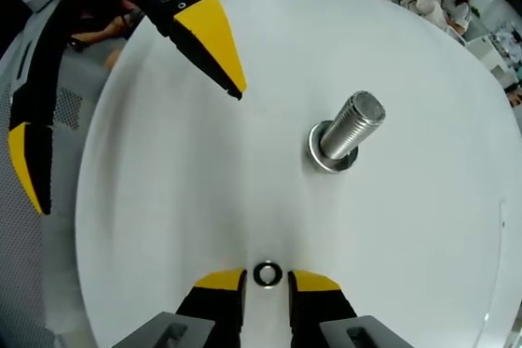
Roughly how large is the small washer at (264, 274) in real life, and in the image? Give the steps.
Actual span ≈ 1.9 cm
Edge pixels: (253, 279), (281, 269)
Span in the image = √((281 - 253)² + (279 - 269)²) = 30 px
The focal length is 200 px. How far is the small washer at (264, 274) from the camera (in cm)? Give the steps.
Distance = focal length × actual span / span in the image = 200 × 1.9 / 30 = 12.7 cm
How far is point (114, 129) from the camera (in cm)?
14.8
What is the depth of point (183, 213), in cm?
13.3
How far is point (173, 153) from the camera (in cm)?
14.1
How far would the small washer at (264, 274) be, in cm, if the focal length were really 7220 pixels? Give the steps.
Distance = focal length × actual span / span in the image = 7220 × 1.9 / 30 = 457.3 cm
